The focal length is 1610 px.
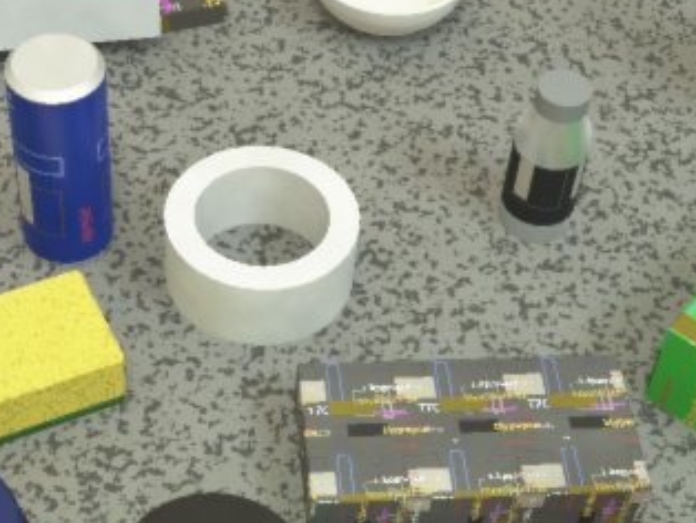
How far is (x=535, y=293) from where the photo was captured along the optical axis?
930mm

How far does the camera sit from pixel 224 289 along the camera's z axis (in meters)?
0.859

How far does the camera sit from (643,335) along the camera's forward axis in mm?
916

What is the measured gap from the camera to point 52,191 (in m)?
0.868
